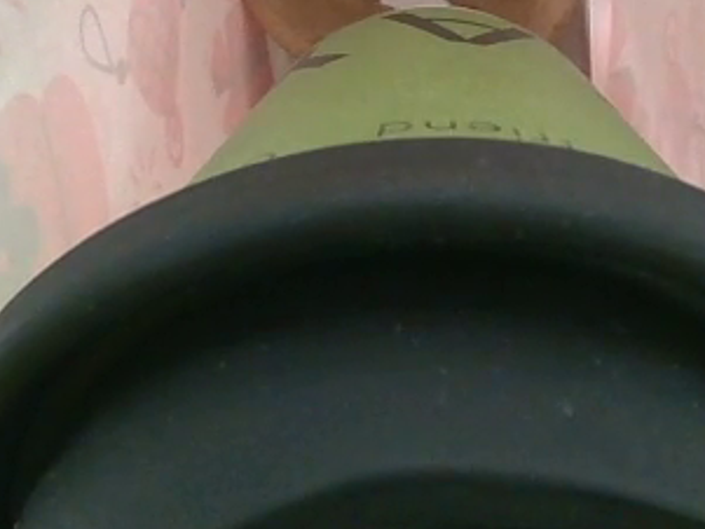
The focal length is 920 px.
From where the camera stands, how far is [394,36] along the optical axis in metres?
0.12

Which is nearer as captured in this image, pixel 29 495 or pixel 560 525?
pixel 560 525

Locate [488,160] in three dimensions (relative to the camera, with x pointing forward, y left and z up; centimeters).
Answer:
(6.2, -0.9, 0.7)

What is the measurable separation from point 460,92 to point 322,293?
36mm

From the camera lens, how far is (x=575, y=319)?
0.199 feet

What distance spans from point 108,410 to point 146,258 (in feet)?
0.04

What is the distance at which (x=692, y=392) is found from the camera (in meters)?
0.06

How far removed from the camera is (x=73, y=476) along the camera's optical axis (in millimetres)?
65

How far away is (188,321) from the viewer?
6.7 cm

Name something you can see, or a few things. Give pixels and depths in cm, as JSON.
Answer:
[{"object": "takeout coffee", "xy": [436, 94], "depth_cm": 9.1}]

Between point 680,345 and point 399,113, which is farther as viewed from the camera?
point 399,113

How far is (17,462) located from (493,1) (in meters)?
0.23

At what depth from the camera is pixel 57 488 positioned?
0.216 feet

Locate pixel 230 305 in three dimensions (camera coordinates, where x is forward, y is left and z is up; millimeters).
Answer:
(66, 8, -3)

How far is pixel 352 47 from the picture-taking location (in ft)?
0.41

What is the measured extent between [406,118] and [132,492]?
0.04 m

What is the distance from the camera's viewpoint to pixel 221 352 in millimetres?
63
